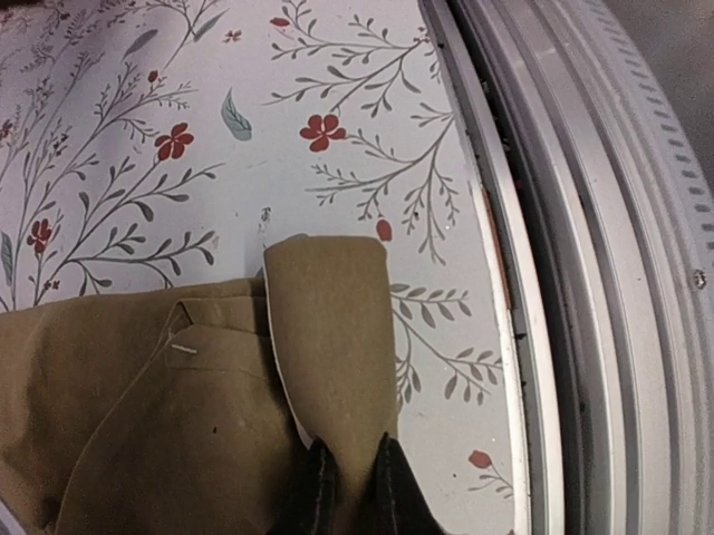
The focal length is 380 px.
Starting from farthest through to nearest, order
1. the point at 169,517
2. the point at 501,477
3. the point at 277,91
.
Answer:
the point at 277,91 > the point at 501,477 > the point at 169,517

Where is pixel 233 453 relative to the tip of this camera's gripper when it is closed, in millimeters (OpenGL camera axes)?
(-35, -3, -3)

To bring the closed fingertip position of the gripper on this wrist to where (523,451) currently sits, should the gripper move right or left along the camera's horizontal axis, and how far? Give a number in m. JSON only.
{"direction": "right", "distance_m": 0.060}

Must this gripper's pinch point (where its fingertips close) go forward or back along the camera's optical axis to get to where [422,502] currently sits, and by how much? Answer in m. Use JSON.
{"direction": "back", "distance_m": 0.030}

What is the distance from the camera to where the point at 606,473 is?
113 mm

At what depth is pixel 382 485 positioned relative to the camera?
7.0 cm

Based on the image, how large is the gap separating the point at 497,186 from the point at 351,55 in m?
0.093

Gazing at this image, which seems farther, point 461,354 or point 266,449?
point 461,354

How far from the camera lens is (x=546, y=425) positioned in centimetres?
13.4

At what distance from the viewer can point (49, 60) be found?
0.158 metres

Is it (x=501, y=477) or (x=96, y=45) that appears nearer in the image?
(x=501, y=477)

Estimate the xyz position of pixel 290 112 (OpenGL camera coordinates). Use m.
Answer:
(-0.027, 0.063, -0.149)

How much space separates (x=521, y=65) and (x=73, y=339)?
0.778 feet

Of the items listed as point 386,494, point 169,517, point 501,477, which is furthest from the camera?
point 501,477

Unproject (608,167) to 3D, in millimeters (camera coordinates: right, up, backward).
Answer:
(125, 46, -154)

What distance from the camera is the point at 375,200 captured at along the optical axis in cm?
13.9

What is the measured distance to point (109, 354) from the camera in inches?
4.11

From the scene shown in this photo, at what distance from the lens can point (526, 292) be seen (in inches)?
5.93

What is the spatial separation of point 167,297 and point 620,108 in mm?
240

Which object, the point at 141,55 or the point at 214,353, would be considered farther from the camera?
the point at 141,55

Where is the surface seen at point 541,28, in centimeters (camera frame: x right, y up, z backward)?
(11.5, 14.4, -18.4)

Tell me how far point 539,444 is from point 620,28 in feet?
0.940

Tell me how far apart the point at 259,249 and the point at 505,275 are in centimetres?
10.6

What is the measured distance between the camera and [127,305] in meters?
0.111

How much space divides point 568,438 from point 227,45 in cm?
24.3

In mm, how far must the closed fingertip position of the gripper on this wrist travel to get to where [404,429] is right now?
26

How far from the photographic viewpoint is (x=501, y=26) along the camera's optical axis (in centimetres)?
18.1
